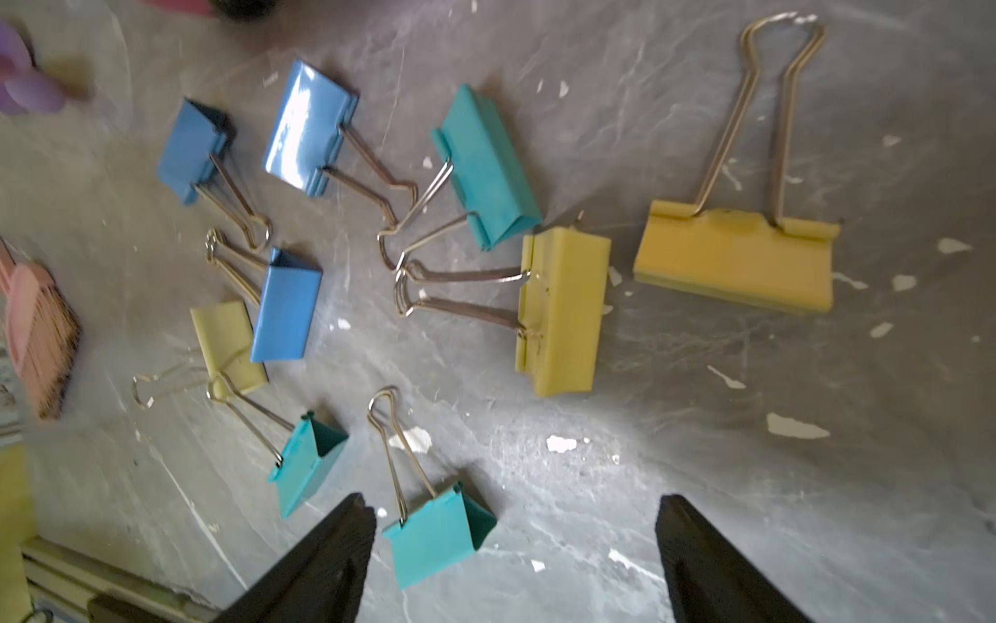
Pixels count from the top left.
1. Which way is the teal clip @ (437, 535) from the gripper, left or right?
Left
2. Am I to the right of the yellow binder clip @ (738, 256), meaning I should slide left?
No
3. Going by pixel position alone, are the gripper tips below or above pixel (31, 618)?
Above
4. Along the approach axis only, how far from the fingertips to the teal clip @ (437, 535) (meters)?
Around 0.034 m
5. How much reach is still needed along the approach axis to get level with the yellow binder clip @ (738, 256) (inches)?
Around 1.5 in
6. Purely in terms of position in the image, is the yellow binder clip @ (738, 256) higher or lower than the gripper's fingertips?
Higher
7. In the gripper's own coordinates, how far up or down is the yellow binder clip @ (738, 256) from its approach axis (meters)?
0.055 m up
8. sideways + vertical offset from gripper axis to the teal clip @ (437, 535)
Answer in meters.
0.032 m left / 0.063 m down
